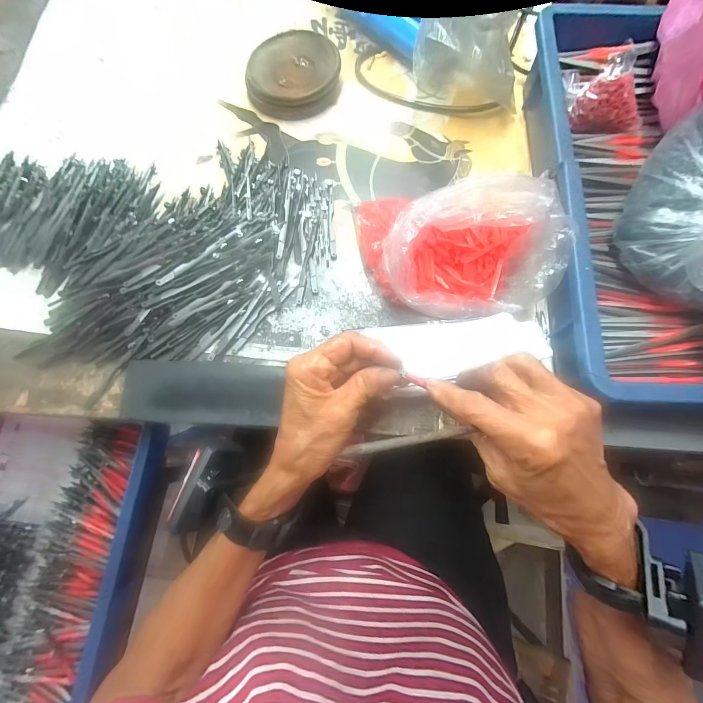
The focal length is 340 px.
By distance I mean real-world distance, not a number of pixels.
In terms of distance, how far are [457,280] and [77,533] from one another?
54.8 centimetres

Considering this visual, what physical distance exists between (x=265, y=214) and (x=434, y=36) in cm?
25.6

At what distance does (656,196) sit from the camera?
10.57 inches

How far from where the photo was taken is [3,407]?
334 millimetres

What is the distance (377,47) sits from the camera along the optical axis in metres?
0.452

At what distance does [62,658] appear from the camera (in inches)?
15.19

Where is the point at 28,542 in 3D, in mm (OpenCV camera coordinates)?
(-427, 253, 446)

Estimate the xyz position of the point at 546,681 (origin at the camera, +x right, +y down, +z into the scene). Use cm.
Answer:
(31.0, 52.5, 53.8)

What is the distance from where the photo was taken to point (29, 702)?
0.384 metres

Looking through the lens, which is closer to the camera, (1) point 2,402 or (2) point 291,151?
(1) point 2,402

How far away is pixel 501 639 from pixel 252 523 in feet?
1.109

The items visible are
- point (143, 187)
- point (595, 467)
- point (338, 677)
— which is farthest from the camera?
point (143, 187)

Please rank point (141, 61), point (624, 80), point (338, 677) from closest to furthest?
point (338, 677) < point (624, 80) < point (141, 61)

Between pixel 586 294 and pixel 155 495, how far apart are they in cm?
51.4

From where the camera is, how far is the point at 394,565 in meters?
0.343

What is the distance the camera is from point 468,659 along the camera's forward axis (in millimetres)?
249

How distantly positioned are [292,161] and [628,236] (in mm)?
354

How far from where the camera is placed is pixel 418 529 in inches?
15.31

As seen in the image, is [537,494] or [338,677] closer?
[537,494]

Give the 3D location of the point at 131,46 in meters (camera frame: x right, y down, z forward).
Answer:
(-0.306, -0.424, 0.470)

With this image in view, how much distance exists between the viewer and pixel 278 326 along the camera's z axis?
35.7 centimetres

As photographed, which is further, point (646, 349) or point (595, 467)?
point (646, 349)

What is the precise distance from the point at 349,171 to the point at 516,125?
0.709ft
